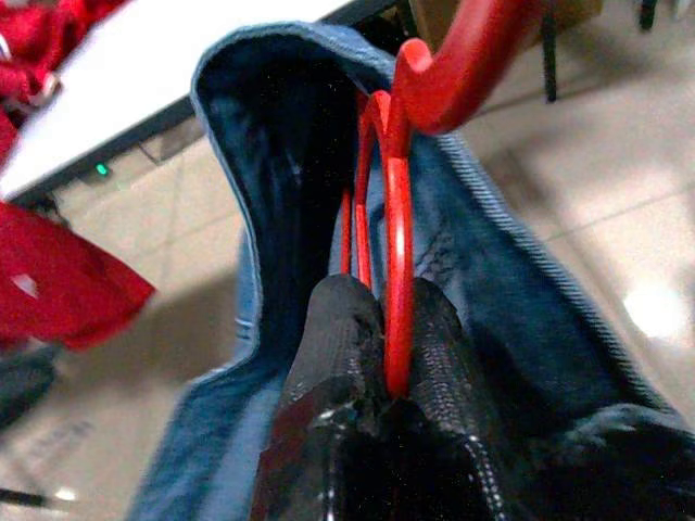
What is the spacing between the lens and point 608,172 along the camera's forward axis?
0.93 meters

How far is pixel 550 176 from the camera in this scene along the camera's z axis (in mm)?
979

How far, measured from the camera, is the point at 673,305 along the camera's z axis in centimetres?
75.0

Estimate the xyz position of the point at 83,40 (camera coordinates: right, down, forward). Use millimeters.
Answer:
(-392, -327, 645)

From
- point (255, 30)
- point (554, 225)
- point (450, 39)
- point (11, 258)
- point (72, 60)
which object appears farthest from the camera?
point (554, 225)

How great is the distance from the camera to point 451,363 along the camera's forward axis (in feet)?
0.20

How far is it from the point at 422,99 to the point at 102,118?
1.417 feet

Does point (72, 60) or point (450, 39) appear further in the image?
point (72, 60)

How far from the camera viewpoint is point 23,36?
56.7 cm

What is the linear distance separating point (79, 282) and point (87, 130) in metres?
0.15

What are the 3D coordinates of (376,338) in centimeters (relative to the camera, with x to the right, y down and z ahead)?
(0.5, 1.2, 6.8)

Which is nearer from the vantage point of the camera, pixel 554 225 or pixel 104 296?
pixel 104 296

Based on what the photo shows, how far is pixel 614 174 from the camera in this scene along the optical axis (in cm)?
91.7

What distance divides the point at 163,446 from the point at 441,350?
17.1 centimetres

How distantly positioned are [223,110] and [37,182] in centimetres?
35.9

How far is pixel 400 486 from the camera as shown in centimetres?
5.6

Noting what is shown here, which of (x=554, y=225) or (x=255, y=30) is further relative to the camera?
(x=554, y=225)

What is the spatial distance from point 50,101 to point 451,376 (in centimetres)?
63.1

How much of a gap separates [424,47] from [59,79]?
2.100 ft

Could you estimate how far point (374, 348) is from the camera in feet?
0.21

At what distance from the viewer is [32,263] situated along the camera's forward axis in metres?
0.41

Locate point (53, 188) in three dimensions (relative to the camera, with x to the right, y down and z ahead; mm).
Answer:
(-270, -66, 400)

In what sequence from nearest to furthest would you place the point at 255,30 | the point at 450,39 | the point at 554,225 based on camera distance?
the point at 450,39, the point at 255,30, the point at 554,225
